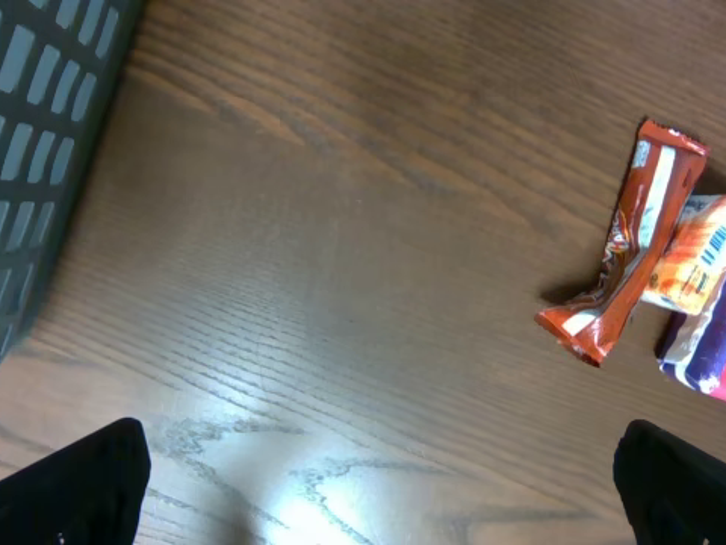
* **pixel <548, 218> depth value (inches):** 13
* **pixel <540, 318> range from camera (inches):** 13
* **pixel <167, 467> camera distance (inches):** 14
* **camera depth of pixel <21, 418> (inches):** 13
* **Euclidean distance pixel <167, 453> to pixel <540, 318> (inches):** 11
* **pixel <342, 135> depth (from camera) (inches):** 13
